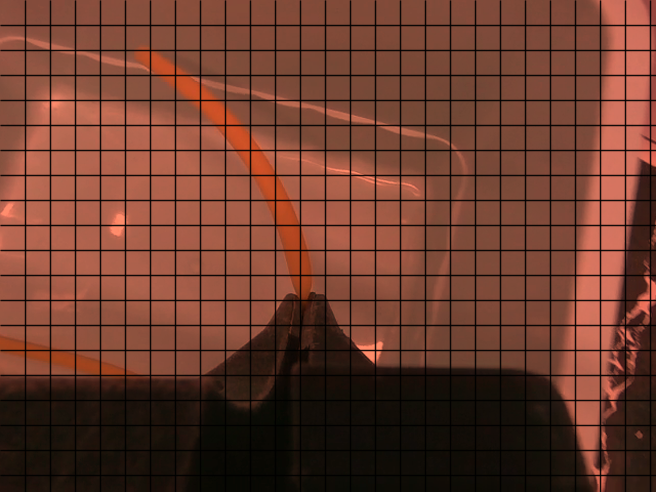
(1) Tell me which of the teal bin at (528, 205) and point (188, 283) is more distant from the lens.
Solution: point (188, 283)
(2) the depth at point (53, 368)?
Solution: around 23.8 centimeters
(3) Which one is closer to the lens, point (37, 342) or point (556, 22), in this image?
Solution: point (556, 22)
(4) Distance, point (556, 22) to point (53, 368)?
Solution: around 27.6 centimeters
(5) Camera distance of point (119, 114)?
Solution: around 26.0 centimeters
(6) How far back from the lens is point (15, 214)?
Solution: around 24.9 centimeters
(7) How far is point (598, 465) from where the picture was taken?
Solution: around 23.6 centimeters
